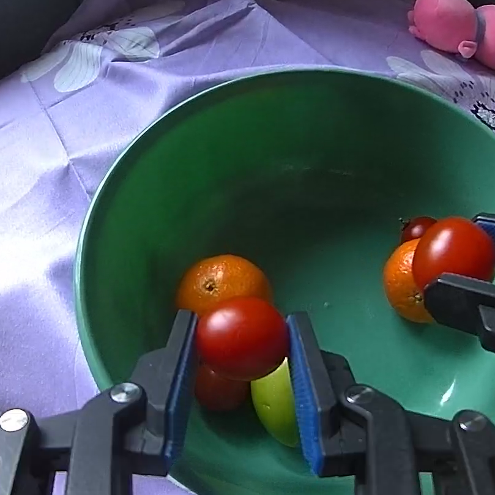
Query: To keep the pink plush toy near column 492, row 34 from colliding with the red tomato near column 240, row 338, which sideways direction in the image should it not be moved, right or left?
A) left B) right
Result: A
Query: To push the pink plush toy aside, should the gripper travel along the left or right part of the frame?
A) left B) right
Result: B
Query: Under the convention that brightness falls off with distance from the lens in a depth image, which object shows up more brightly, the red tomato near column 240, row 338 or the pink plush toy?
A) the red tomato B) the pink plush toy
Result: A
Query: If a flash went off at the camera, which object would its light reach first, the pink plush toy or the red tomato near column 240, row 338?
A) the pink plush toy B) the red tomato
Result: B
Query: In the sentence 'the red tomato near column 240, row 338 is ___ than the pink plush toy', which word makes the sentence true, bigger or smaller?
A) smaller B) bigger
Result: A
